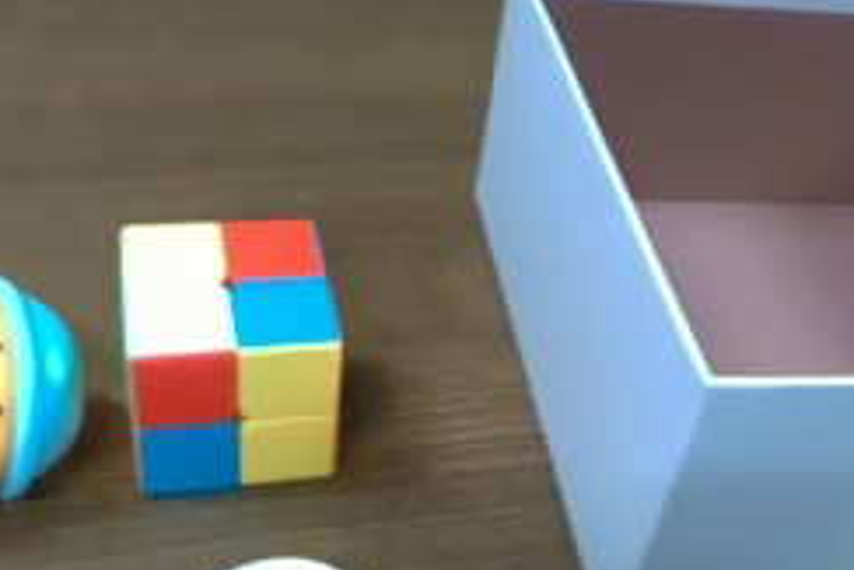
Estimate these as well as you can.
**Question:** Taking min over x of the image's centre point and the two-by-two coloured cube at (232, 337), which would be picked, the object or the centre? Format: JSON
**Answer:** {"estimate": "the object"}

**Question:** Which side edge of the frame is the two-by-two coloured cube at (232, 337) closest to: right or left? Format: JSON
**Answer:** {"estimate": "left"}

